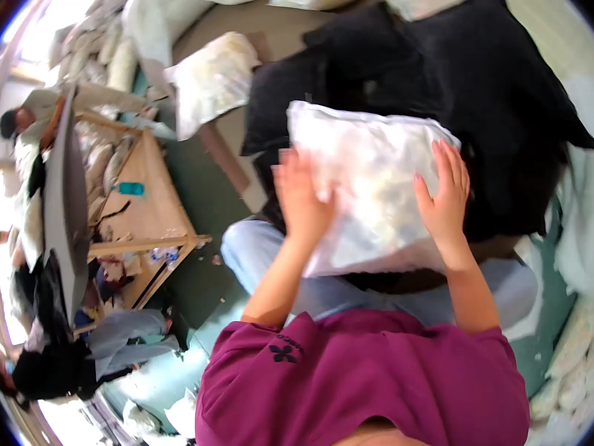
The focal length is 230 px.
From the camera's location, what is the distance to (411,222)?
37.2 cm

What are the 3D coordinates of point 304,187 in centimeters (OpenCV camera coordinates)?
(1.1, -5.5, 34.9)

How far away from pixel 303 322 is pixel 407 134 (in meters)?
0.403

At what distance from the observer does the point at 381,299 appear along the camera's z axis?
51.0 centimetres

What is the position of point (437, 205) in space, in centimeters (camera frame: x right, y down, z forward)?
(20.7, -2.7, 29.1)

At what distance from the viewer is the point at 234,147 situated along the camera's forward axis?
2.375ft

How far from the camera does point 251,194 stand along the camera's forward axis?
2.372 ft

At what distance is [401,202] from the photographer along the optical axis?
36.8 centimetres

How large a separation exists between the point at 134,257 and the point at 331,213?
1.332 m

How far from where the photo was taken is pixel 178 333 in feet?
4.328

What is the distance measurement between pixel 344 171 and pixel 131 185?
4.279 feet

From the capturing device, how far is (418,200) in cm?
31.3

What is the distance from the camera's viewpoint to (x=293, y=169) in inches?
13.91

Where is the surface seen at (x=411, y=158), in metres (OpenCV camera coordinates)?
(0.206, -0.118, 0.365)

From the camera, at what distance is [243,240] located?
0.529 m

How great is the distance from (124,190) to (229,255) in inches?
40.74
